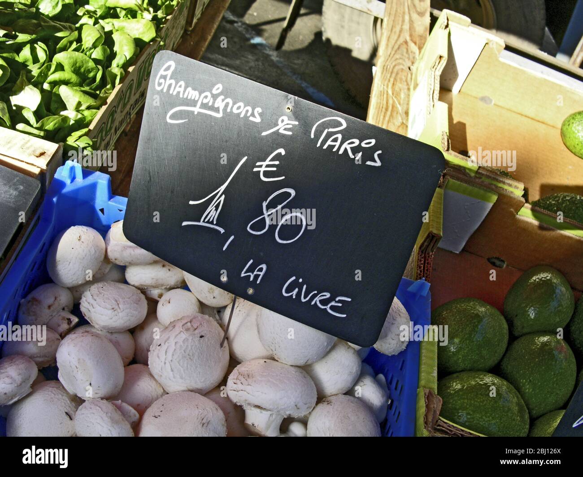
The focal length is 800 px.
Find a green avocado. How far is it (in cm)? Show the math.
Pixel: (483, 403)
Opposite edges: (437, 385), (528, 423)
Size in the image = sqrt((528 - 437)**2 + (423 - 385)**2) = 99 px
True size ~ 7.5 cm
Distance = focal length * true size / size in the image = 800 * 7.5 / 99 = 60.6 cm
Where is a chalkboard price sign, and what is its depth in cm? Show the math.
Pixel: (277, 198)
Opposite edges: (142, 126), (406, 263)
Size in the image = sqrt((406 - 142)**2 + (263 - 126)**2) = 297 px
True size ~ 19.0 cm
Distance = focal length * true size / size in the image = 800 * 19.0 / 297 = 51.2 cm
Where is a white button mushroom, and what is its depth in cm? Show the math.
Pixel: (270, 393)
Opposite edges: (227, 387), (315, 401)
Size in the image = sqrt((315 - 227)**2 + (401 - 387)**2) = 89 px
True size ~ 6.1 cm
Distance = focal length * true size / size in the image = 800 * 6.1 / 89 = 54.8 cm
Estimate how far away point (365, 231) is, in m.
0.509
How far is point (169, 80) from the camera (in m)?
0.514
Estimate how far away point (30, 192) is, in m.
0.583
